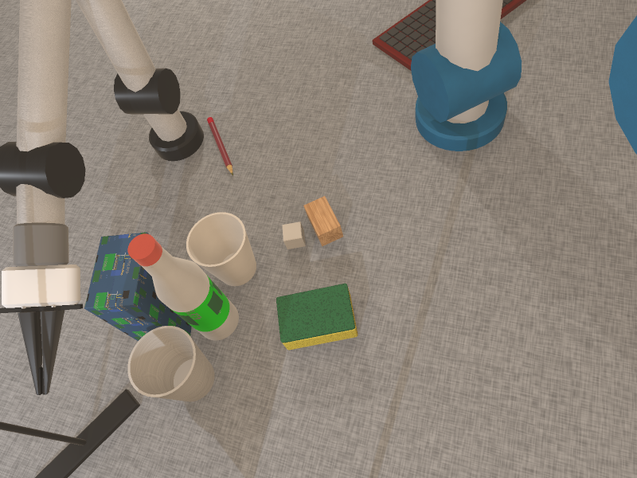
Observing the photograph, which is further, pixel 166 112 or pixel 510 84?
pixel 166 112

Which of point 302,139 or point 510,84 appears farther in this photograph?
point 302,139

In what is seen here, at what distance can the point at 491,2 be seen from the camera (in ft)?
1.943

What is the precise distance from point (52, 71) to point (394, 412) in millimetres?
582

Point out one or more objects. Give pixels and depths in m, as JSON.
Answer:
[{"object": "cup", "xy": [220, 246], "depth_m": 0.736}, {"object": "pen", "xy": [220, 145], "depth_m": 0.859}, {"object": "block", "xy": [293, 235], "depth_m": 0.725}]

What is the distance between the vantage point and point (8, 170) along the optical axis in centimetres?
59.1

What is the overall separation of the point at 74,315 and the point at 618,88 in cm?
75.2

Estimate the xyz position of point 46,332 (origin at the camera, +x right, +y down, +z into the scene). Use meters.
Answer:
(-0.328, 0.113, 0.597)

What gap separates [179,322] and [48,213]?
21.5cm

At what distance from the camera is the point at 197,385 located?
61.3 centimetres

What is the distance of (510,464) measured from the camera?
0.563 metres

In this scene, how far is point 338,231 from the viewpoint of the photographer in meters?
0.724

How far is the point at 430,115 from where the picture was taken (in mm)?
761

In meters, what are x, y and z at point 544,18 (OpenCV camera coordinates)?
(0.403, -0.393, 0.883)

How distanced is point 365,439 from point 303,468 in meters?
0.083

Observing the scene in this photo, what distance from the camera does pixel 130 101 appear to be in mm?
764

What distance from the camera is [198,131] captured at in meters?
0.863

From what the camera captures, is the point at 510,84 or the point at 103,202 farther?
the point at 103,202
